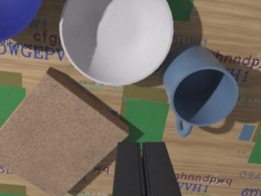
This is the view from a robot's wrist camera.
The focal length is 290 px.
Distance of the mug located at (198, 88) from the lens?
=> 42.6 cm
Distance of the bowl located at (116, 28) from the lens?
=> 38.2 cm
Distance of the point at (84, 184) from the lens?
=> 50.6 cm
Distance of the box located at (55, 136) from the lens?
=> 42.8 cm
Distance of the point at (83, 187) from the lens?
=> 50.9 cm
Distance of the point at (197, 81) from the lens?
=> 42.0 cm
